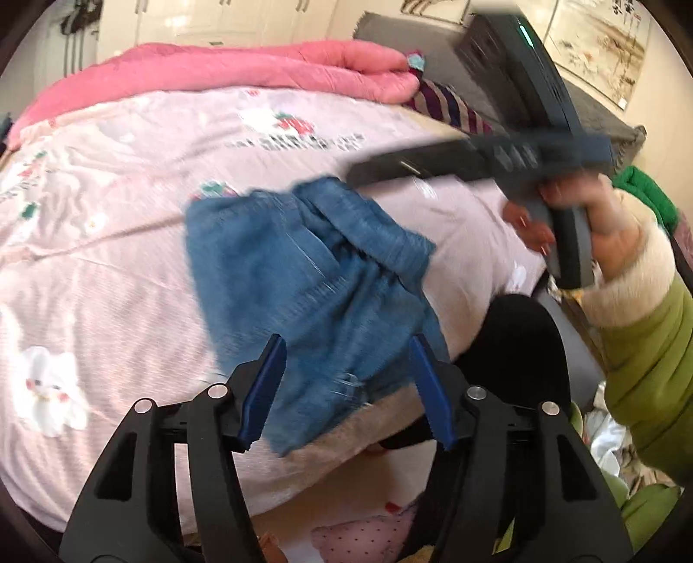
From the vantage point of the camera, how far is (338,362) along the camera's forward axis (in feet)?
0.522

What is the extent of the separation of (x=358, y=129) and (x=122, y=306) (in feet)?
1.731

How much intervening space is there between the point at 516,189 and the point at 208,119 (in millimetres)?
509

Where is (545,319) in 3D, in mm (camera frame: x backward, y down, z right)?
(-259, 54, 246)

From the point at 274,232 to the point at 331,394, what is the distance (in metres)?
0.116

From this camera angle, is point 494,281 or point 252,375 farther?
point 494,281

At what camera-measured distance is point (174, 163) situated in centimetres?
28.8

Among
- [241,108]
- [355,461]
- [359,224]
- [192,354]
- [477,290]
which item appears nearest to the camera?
[192,354]

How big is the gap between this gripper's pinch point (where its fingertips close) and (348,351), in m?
0.034

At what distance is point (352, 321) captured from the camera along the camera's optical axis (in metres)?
0.171

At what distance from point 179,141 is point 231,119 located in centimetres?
12.3

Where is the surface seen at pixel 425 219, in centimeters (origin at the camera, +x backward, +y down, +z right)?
(-32.5, -7.2, 10.1)

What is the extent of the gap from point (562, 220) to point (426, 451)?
661 mm

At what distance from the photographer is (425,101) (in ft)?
3.229

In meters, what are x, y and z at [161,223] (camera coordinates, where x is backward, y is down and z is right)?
(-0.218, -0.053, -0.186)

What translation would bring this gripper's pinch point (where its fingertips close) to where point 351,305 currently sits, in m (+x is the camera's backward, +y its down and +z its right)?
(-0.044, -0.015, 0.004)

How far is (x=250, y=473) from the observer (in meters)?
0.133

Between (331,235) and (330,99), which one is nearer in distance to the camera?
(331,235)

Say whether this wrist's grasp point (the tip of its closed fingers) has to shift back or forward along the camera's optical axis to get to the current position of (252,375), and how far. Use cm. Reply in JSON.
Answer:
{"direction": "back", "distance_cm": 4.7}

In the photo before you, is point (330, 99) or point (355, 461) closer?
point (355, 461)

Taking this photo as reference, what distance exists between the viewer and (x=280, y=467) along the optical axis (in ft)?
0.475

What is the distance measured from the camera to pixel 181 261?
0.198m

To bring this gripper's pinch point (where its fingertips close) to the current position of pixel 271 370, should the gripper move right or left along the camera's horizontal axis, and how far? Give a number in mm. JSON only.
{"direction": "left", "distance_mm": 28}

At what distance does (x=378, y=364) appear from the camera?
0.165 metres

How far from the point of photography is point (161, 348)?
146 millimetres

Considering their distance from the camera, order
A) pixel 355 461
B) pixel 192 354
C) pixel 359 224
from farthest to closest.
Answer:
pixel 355 461 → pixel 359 224 → pixel 192 354

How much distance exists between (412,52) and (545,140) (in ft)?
6.028
